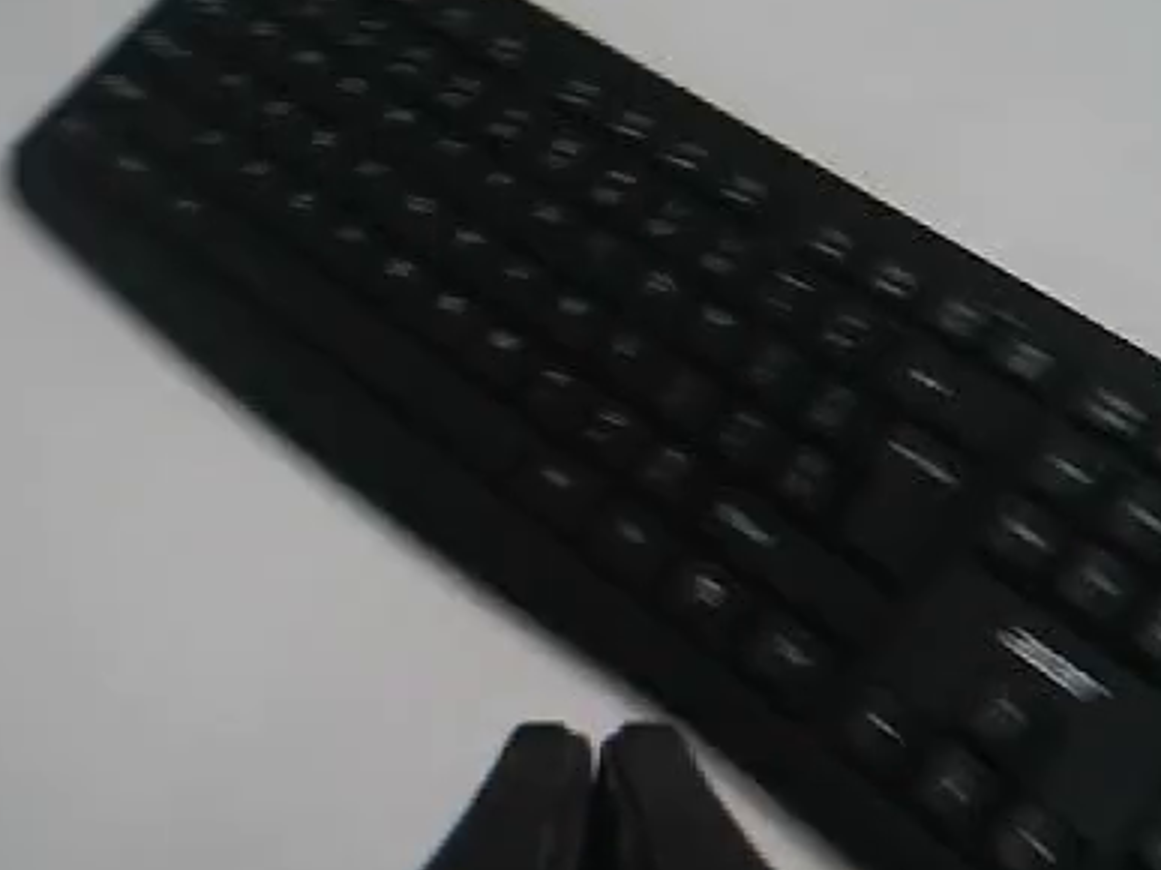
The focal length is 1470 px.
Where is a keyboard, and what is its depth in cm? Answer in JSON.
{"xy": [1153, 703], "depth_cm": 32.1}
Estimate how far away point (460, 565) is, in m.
0.372
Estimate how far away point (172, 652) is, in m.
0.383
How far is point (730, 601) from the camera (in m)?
0.347
